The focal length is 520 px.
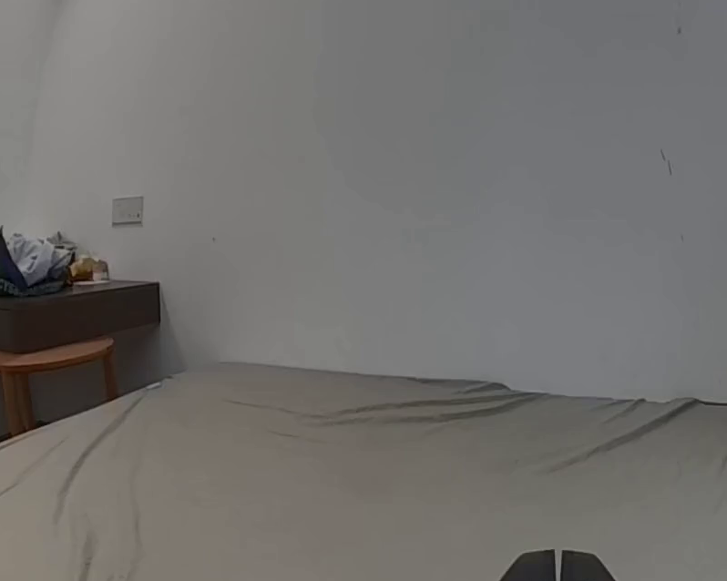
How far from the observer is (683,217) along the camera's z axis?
1.15 meters

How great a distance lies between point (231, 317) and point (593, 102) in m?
1.27

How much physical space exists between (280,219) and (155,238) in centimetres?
54.4

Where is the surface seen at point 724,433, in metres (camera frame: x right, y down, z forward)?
(0.778, 0.322, 0.908)

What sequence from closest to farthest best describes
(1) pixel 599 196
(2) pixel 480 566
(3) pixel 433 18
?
(2) pixel 480 566
(1) pixel 599 196
(3) pixel 433 18

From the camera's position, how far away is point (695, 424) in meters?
0.99

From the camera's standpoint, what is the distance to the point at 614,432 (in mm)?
999

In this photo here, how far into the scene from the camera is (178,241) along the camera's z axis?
1.78 meters

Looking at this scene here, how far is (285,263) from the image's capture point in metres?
1.61

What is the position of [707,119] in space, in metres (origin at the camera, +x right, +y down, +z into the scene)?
(0.865, -0.485, 1.107)

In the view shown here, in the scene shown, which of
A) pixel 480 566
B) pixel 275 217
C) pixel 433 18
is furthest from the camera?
pixel 275 217

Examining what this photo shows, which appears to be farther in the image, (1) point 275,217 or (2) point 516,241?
(1) point 275,217

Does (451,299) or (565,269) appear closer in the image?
(565,269)

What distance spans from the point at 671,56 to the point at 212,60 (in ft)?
4.78

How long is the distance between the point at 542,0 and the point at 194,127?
1177mm

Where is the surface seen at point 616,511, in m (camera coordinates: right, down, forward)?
(0.365, 0.341, 0.668)

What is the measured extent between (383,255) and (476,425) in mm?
586

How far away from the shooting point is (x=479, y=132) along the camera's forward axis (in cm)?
135.3

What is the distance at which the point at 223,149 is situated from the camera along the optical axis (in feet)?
5.51

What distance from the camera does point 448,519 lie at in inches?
27.68

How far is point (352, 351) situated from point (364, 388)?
17.5 centimetres

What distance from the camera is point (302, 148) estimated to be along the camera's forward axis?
5.128ft
